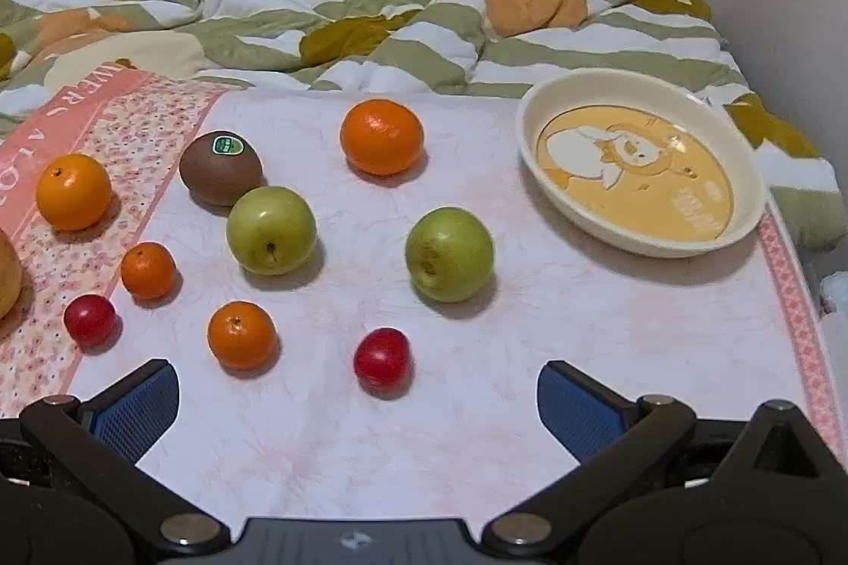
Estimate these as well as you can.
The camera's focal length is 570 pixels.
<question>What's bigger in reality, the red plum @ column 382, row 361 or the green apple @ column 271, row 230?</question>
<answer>green apple</answer>
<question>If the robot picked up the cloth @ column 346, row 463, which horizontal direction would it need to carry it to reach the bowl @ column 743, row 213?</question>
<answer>right</answer>
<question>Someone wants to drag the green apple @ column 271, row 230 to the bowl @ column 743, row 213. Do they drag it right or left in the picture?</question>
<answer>right</answer>
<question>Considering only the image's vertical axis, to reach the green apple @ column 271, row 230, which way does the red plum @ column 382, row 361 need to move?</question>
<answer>up</answer>
